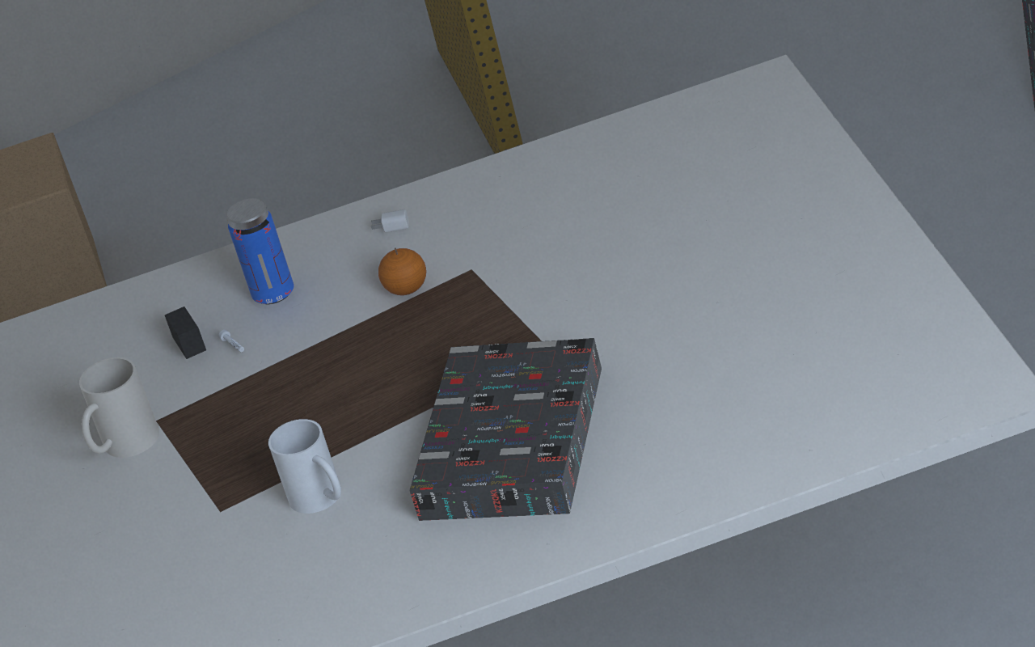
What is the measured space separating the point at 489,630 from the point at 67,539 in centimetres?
113.4

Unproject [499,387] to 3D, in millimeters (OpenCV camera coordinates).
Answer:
(-23, 83, 3452)

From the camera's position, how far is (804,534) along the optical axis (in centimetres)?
447.5

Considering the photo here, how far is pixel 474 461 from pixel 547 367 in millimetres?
190

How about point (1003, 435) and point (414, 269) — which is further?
point (414, 269)

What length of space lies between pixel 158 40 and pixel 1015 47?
1.93 meters

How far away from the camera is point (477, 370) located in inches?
137.47

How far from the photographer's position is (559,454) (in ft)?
10.89

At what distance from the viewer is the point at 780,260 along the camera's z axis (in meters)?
3.63

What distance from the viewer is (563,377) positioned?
3.44 m

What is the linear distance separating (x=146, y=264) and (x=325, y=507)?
2221mm

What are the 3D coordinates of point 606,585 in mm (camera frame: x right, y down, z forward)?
(148, 437, 4480)

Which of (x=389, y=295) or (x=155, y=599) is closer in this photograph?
(x=155, y=599)

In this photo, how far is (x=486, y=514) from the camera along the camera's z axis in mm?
3333

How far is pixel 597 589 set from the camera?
4.47 metres

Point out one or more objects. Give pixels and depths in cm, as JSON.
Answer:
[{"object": "mug", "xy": [117, 408], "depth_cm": 354.3}, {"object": "box", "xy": [507, 430], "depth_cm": 337.9}]

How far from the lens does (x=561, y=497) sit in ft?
10.81

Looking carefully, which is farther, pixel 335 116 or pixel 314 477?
pixel 335 116
